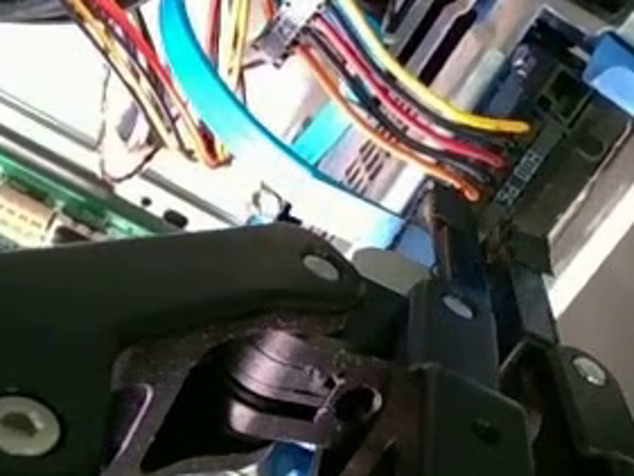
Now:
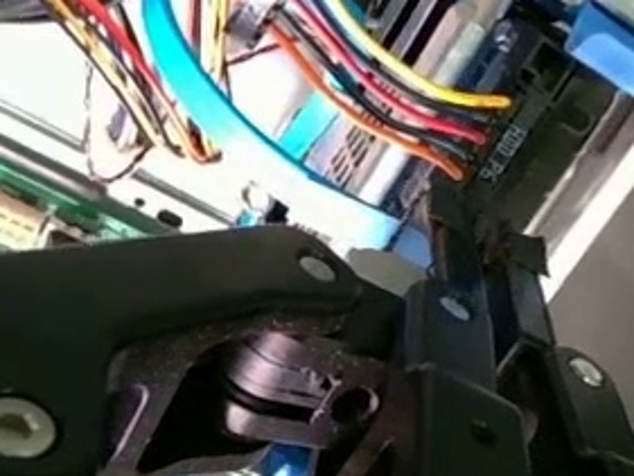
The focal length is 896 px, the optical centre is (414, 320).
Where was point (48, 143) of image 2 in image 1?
[59, 140]
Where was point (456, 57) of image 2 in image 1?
[476, 81]
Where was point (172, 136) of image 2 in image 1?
[185, 139]
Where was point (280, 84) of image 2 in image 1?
[293, 88]
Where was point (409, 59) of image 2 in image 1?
[426, 78]
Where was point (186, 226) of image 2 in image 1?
[191, 226]
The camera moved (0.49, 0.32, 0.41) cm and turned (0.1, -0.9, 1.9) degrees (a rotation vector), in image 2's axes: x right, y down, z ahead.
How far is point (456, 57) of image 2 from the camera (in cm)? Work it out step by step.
Match in image 1: (476, 81)
Lens distortion: small
Corrected for the turn = (476, 81) rotated by (-0.1, 0.9, -1.9) degrees = (482, 80)
Disparity in x = 482 - 456 = 26 px
Pixels from centre = 482 - 414 = 68 px
Depth = (focal length * move right - pixels from centre * move ahead) / disparity = (896 * 0.49 - 68 * 0.41) / 26 = (439.04 - 27.88) / 26 = 411.16 / 26 = 15.8 cm
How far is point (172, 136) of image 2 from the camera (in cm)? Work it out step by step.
Match in image 1: (185, 139)
Lens distortion: small
Corrected for the turn = (185, 139) rotated by (-0.1, 0.9, -1.9) degrees = (194, 149)
Disparity in x = 194 - 172 = 22 px
Pixels from centre = 194 - 414 = -220 px
Depth = (focal length * move right - pixels from centre * move ahead) / disparity = (896 * 0.49 - (-220) * 0.41) / 22 = (439.04 - (-90.2)) / 22 = 529.24 / 22 = 24.1 cm
